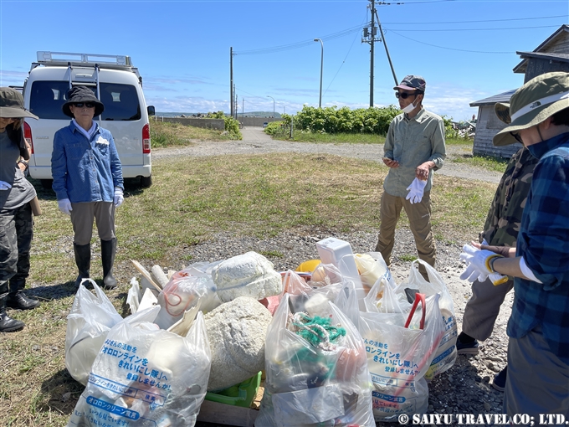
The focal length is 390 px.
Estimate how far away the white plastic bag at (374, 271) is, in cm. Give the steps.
Edge pixels: (354, 254), (395, 286)
Actual span ≈ 37.6 cm
Span in pixels = √((395 − 354)² + (286 − 254)²) = 52 px
Distance = focal length × actual span ÷ span in pixels = 390 × 37.6 ÷ 52 = 282.0 cm
